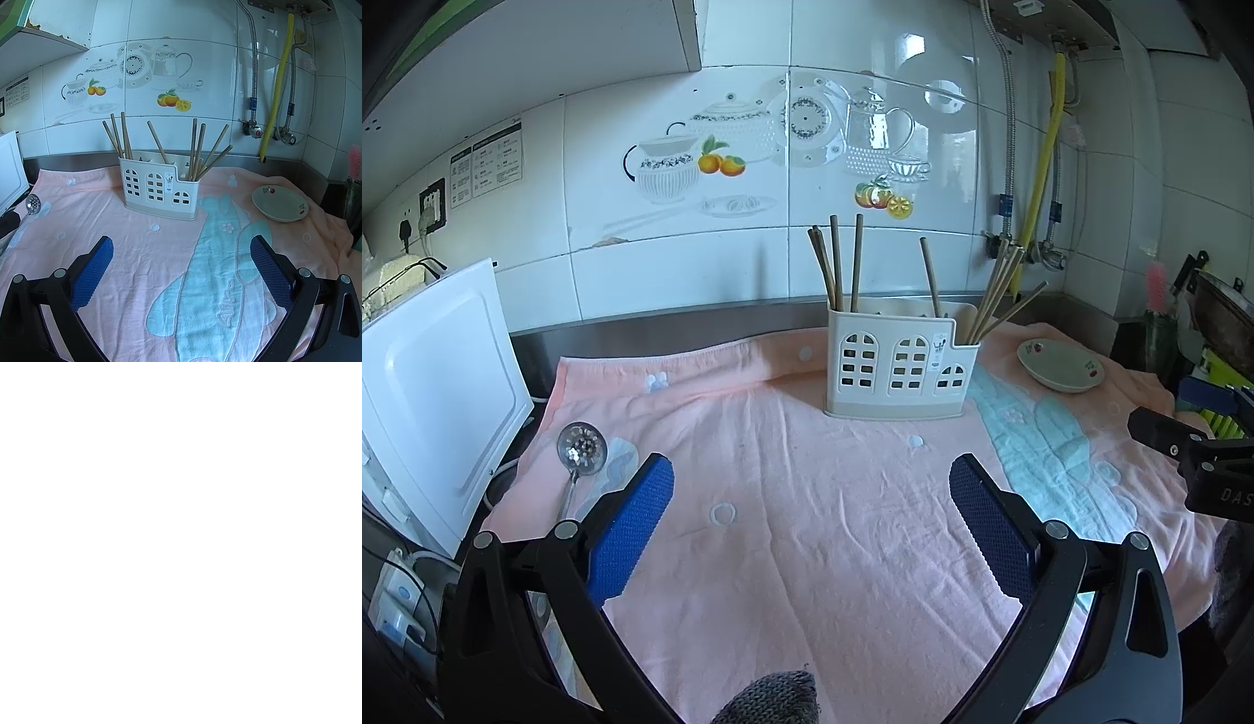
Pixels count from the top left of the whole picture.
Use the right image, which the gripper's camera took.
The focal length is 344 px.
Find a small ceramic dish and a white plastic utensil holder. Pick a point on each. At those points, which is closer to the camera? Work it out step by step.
Small ceramic dish: pixel (1061, 368), depth ≈ 52.9 cm
White plastic utensil holder: pixel (901, 371), depth ≈ 40.2 cm
Depths: 40.2 < 52.9
Closer: white plastic utensil holder
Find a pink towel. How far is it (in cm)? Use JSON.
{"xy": [809, 557], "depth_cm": 25.6}
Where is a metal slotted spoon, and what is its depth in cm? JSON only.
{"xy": [581, 451], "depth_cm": 31.5}
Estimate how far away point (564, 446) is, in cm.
30.8
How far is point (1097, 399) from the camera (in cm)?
43.8
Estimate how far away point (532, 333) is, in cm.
40.8
